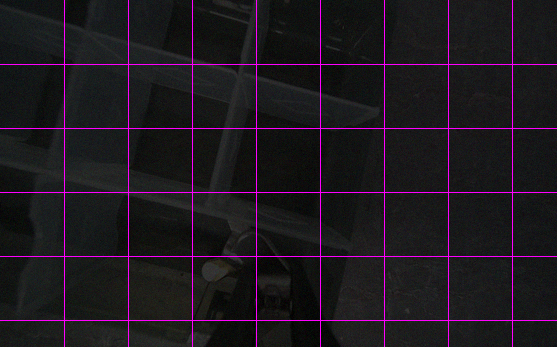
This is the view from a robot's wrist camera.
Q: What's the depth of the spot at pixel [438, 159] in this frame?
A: 16.0 cm
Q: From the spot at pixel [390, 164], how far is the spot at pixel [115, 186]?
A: 18.0 cm
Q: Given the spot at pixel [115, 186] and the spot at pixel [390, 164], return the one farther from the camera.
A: the spot at pixel [390, 164]
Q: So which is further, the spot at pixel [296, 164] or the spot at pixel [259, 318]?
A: the spot at pixel [296, 164]
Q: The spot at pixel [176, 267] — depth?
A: 14.1 cm
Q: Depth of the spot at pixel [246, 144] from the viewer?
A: 14.8 cm
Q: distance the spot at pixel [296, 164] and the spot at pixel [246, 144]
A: 4.0 cm
